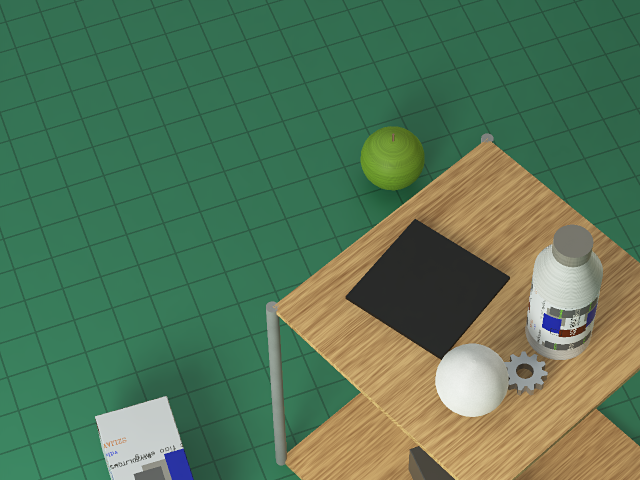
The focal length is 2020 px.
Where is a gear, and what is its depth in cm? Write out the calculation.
Pixel: (529, 365)
Edge pixels: (523, 352), (530, 395)
Apparent size = √((530 − 523)² + (395 − 352)²) = 44 px
Real size ≈ 3.6 cm
Distance from the camera = focal length × real size ÷ apparent size = 2020 × 3.6 ÷ 44 = 165.3 cm
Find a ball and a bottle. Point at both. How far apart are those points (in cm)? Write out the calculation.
Ball: at (472, 380), depth ≈ 153.8 cm
Bottle: at (564, 295), depth ≈ 153.2 cm
Difference in the image plane ≈ 9.5 cm
Depth difference = 153.8 − 153.2 = 0.6 cm
Straight-line distance = √(difference in the image plane² + depth difference²) = √(9.5² + 0.6²) = 9.5 cm
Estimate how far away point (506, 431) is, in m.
1.573
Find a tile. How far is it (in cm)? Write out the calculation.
Pixel: (428, 288)
Edge pixels: (380, 257), (476, 318)
Apparent size = √((476 − 380)² + (318 − 257)²) = 114 px
Real size ≈ 9.6 cm
Distance from the camera = focal length × real size ÷ apparent size = 2020 × 9.6 ÷ 114 = 170.1 cm
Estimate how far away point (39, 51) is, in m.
2.135
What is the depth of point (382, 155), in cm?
198.6
